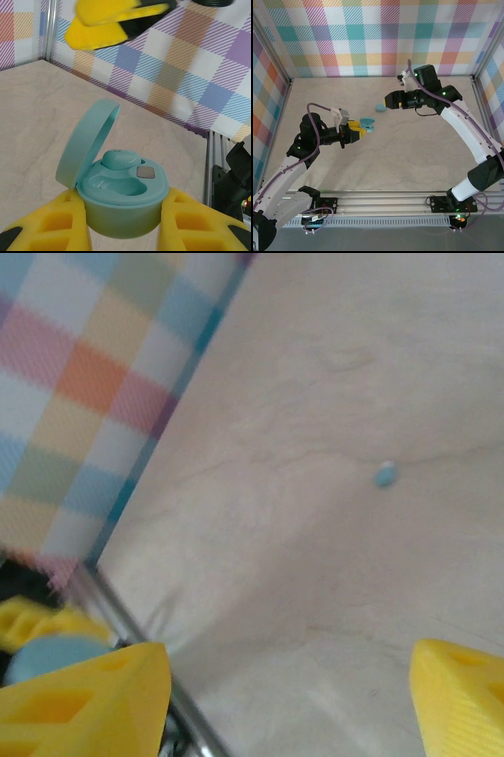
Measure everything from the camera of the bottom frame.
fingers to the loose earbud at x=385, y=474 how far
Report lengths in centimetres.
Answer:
It measures 34.9 centimeters.
